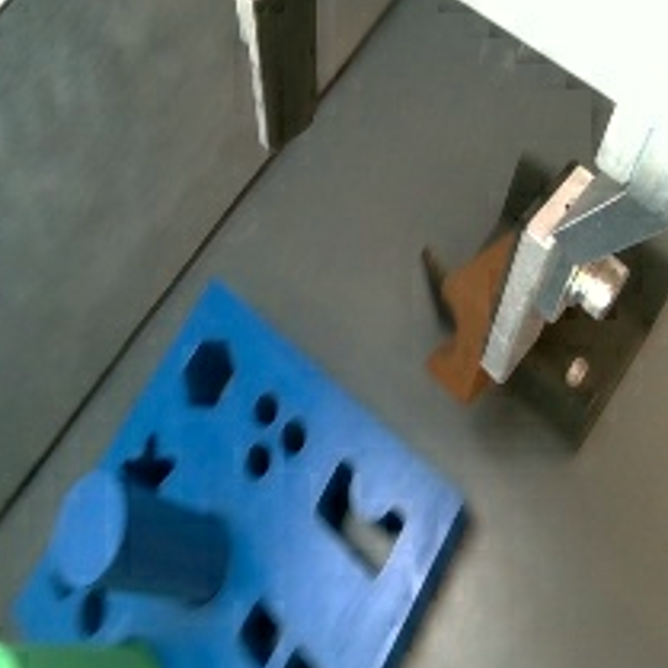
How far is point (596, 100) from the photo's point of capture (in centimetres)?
39.3

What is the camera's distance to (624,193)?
3.45 inches

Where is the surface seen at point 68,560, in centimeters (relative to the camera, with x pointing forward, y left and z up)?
(23.8, 12.4, -8.0)

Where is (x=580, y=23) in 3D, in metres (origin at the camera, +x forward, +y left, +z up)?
(0.070, -0.036, 0.034)

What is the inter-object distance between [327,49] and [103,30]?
0.20 meters

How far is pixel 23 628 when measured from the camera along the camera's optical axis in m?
0.35

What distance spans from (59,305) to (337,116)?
0.28m

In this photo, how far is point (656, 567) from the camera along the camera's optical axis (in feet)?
0.94

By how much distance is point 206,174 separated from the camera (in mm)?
463

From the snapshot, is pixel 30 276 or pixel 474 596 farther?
pixel 30 276

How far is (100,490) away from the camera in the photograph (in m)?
0.24

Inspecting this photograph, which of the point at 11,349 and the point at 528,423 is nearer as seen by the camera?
the point at 528,423

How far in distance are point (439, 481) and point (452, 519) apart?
0.059 feet

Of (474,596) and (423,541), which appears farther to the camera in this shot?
(474,596)

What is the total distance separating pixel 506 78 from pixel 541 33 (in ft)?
1.29

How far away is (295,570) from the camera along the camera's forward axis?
1.000 ft

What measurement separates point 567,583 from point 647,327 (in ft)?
0.44

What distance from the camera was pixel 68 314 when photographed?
44.5 centimetres

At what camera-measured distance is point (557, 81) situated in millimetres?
410

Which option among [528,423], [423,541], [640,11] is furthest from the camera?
[528,423]

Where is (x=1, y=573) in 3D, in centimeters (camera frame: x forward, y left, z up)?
(43.5, 28.3, -15.3)

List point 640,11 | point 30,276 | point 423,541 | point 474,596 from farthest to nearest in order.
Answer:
point 30,276
point 474,596
point 423,541
point 640,11

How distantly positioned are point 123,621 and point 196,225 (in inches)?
10.06
